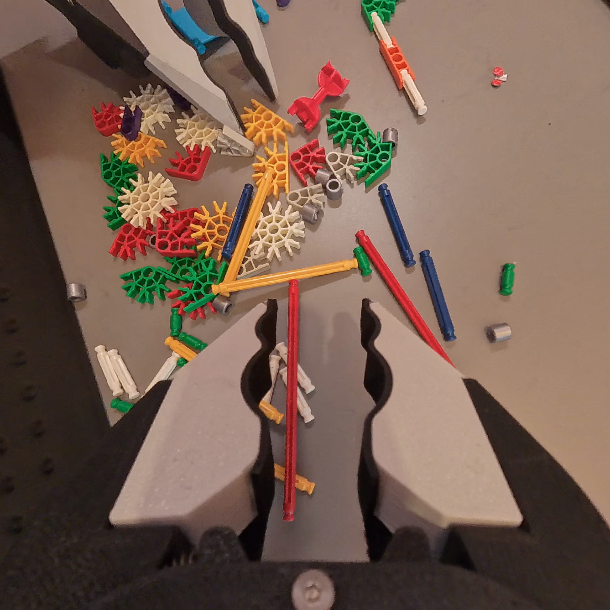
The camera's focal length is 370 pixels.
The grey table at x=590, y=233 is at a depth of 21.1 cm.
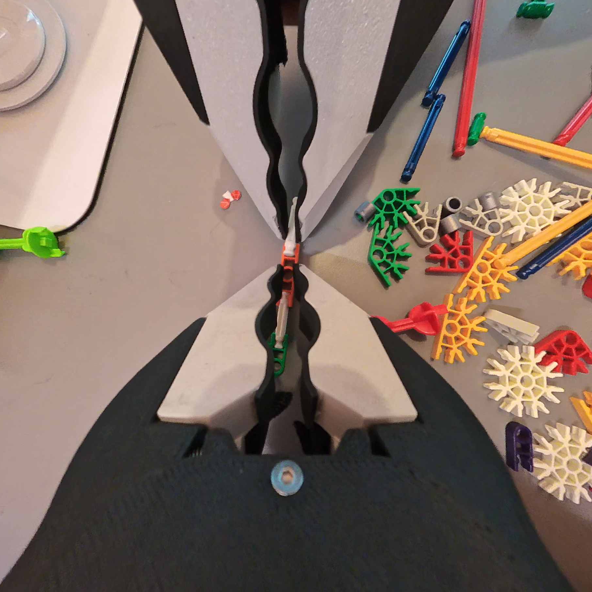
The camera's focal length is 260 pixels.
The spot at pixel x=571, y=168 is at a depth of 15.8 cm.
